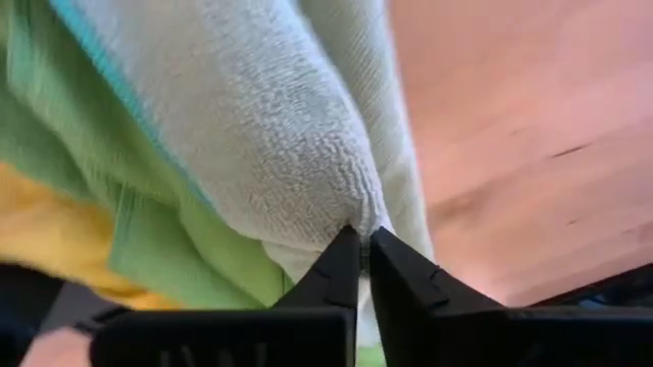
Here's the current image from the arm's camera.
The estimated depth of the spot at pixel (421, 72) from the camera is seven inches.
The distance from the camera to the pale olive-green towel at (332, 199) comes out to four inches.
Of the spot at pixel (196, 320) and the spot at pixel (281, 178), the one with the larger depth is the spot at pixel (281, 178).
